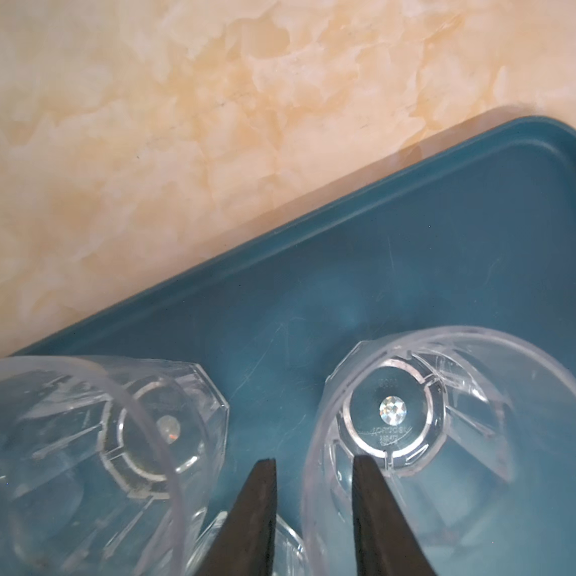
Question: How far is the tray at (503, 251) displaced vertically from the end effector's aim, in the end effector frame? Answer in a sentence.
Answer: In the gripper frame, the vertical correction needed to align with the tray at (503, 251) is 2.3 centimeters up.

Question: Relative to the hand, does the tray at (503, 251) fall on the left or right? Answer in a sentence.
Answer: Relative to my fingers, the tray at (503, 251) is on my right.

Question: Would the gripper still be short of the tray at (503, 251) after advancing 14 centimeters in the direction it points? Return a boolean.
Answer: False

